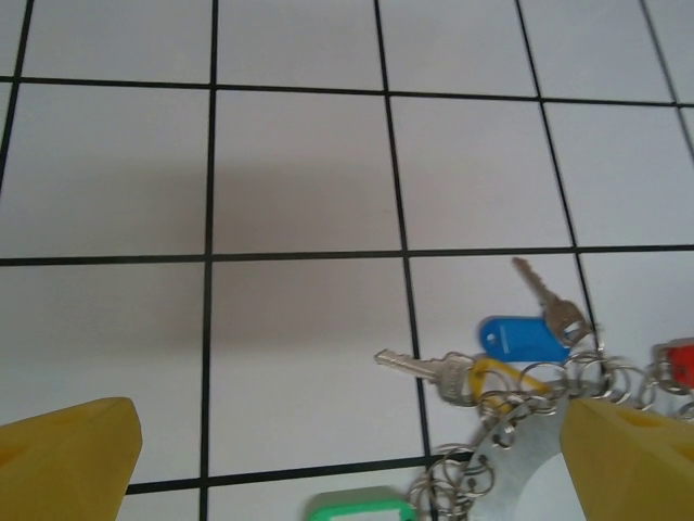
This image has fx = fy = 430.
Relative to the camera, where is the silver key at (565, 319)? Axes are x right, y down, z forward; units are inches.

(4.6, 1.2, 8.9)

